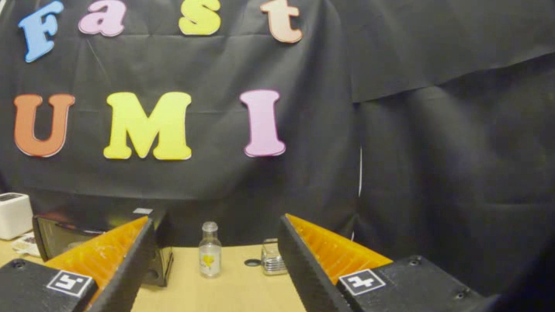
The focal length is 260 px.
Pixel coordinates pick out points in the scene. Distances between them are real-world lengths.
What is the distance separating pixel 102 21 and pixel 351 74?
1.23m

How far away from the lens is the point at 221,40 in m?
0.95

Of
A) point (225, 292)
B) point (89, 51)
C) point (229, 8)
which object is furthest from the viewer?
point (229, 8)

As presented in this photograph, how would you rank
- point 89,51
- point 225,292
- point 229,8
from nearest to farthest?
point 225,292, point 89,51, point 229,8

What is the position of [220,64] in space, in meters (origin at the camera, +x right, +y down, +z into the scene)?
(-0.226, -0.430, 0.944)

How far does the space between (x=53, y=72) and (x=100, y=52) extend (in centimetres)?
24.1

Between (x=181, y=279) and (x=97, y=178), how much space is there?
0.56 m

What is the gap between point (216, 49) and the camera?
93.7 centimetres

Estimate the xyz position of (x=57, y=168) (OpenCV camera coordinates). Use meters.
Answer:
(-0.847, 0.095, 0.698)

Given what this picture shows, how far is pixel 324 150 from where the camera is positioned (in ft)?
3.58

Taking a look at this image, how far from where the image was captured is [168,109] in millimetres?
876

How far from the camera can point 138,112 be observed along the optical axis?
0.83 m

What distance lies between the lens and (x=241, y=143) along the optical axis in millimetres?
974

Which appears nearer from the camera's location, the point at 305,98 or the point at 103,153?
the point at 103,153

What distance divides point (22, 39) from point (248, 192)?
52.72 inches

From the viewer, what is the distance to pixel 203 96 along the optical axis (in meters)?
0.93

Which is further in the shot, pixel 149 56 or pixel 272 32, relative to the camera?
pixel 272 32

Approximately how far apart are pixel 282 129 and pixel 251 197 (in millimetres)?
338

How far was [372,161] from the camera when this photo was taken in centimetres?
106.0

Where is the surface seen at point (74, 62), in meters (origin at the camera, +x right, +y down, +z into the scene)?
(-0.836, -0.435, 0.715)

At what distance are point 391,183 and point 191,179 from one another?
2.645ft

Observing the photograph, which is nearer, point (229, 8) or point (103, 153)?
point (103, 153)

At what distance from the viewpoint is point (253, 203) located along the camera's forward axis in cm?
99.8
